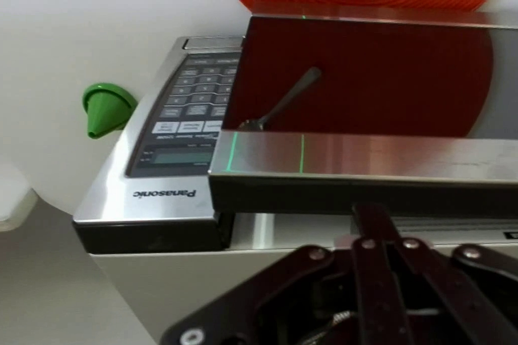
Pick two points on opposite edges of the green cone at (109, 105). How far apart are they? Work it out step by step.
True size ≈ 6.4 cm
Edge pixels: (106, 82), (114, 130)
Apparent size = √((114 - 106)² + (130 - 82)²) = 49 px
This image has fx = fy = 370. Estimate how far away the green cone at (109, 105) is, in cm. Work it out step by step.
Depth = focal length · true size / apparent size = 370 · 6.4 / 49 = 48.3 cm
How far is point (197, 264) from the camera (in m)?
0.245
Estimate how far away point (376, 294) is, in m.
0.094
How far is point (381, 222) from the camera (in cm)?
14.7
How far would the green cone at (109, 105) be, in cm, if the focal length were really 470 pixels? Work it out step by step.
Depth = focal length · true size / apparent size = 470 · 6.4 / 49 = 61.4 cm
